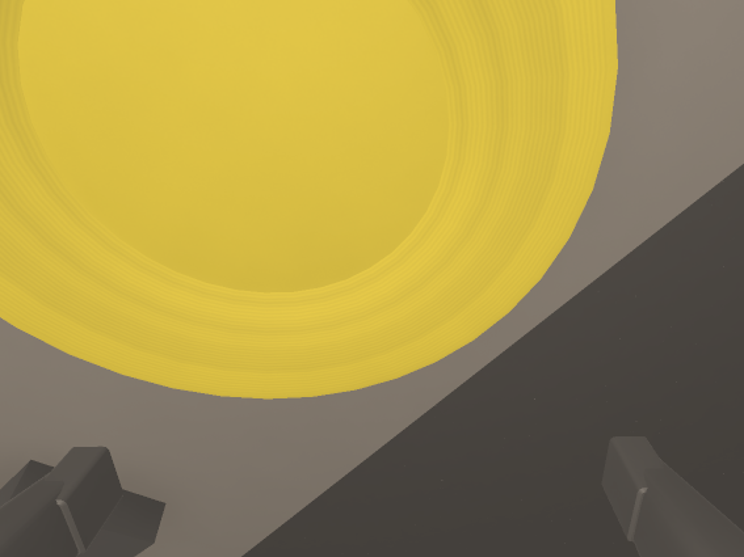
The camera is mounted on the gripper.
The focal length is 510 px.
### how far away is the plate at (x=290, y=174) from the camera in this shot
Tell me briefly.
The plate appears at a camera distance of 18.2 cm.

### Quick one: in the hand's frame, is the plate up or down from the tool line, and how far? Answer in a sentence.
Relative to where the jaws point in the wrist view, the plate is 3.7 cm up.

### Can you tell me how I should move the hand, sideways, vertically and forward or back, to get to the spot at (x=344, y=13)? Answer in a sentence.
To land the fingertips on the spot at (x=344, y=13), translate the gripper 0.9 cm to the left, 8.6 cm up and 9.5 cm forward.

